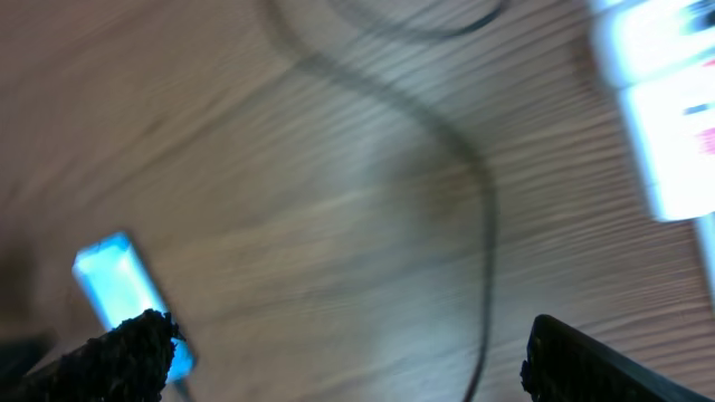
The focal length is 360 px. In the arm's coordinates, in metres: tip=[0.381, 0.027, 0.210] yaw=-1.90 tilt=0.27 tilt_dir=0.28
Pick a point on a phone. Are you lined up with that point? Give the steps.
Phone: at (117, 286)
Spot straight below the gripper: (396, 188)
Error right in the image ≈ -0.281 m
Error up in the image ≈ -0.112 m
Image right, in the arm's axes = (cos(yaw), sin(yaw)) = (cos(-1.90), sin(-1.90)) = (-0.323, -0.946)
Image up, in the arm's axes = (-sin(yaw), cos(yaw)) = (0.946, -0.323)
Move = error right · image right + error up · image up = -0.281 · (-0.323, -0.946) + (-0.112) · (0.946, -0.323) = (-0.015, 0.302) m
Target = tip + move = (0.381, 0.027) + (-0.015, 0.302) = (0.366, 0.329) m
Length of the move = √((-0.015)² + 0.302²) = 0.302 m
Lined up (within 0.02 m)? 0.302 ≥ 0.02, so no
